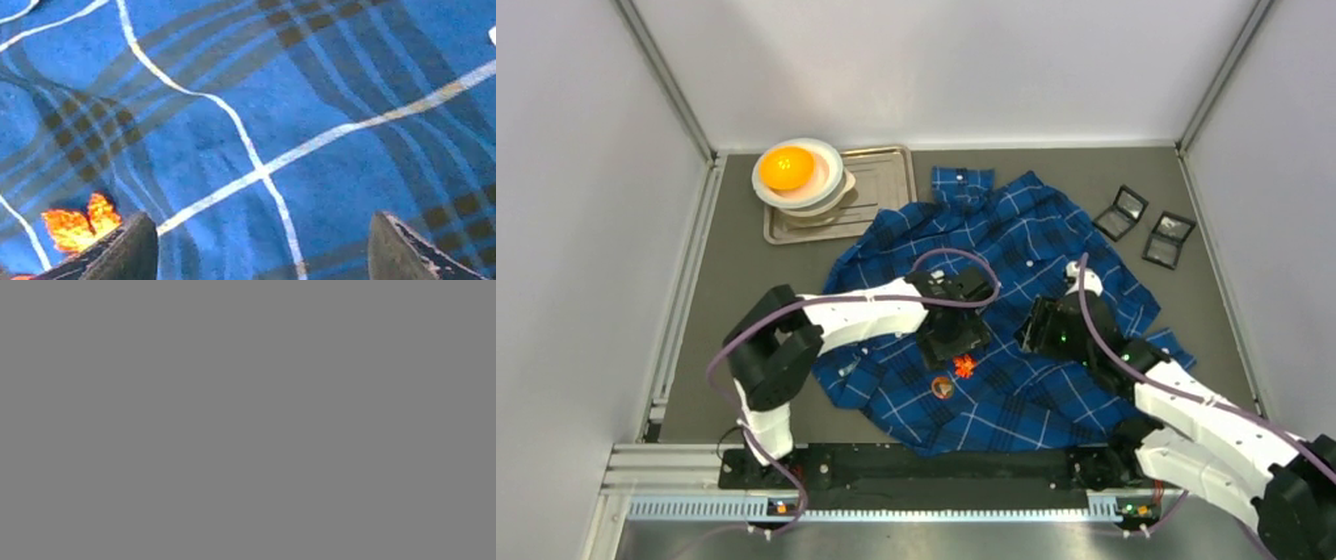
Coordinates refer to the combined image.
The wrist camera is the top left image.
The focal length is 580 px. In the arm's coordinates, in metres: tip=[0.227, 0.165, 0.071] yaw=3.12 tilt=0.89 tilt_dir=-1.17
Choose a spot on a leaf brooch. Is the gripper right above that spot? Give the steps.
Leaf brooch: pixel (85, 221)
Where the gripper would land: (334, 190)
Gap right in the image: about -0.111 m
Gap up in the image: about -0.022 m
Image right, in the arm's axes = (cos(yaw), sin(yaw)) = (cos(3.12), sin(3.12)) = (-1.000, 0.022)
Image up, in the arm's axes = (-sin(yaw), cos(yaw)) = (-0.022, -1.000)
Move = gap right * image right + gap up * image up = -0.111 * (-1.000, 0.022) + (-0.022) * (-0.022, -1.000) = (0.111, 0.020) m
Goal = tip + move = (0.227, 0.165) + (0.111, 0.020) = (0.338, 0.185) m
Distance to move = sqrt(0.111^2 + 0.020^2) = 0.113 m
Lined up (within 0.02 m)? 0.113 >= 0.02, so no
